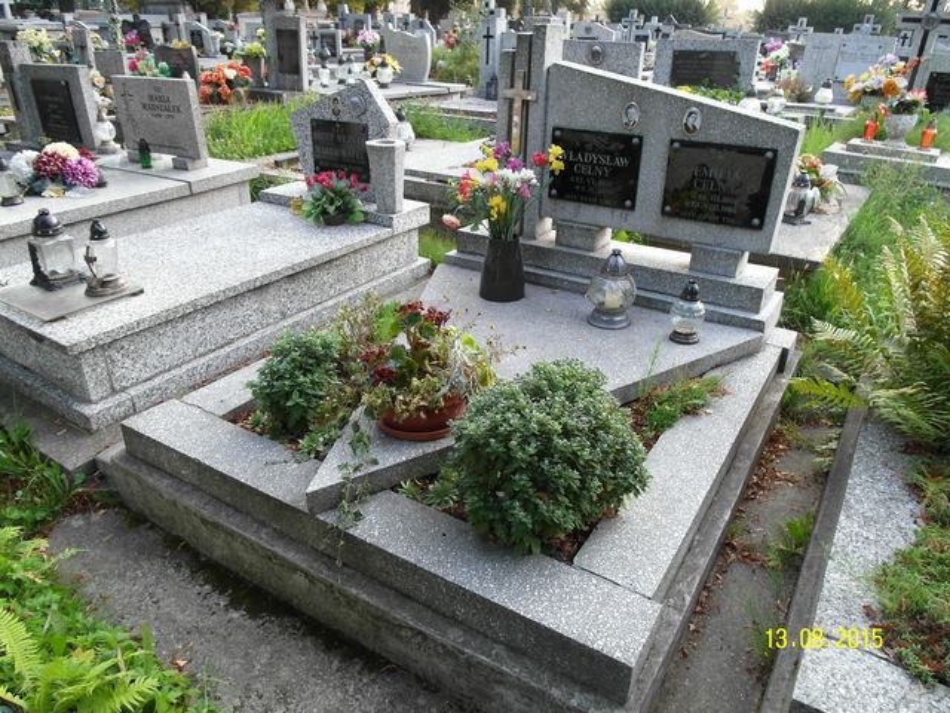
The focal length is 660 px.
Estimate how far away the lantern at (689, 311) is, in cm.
250.7
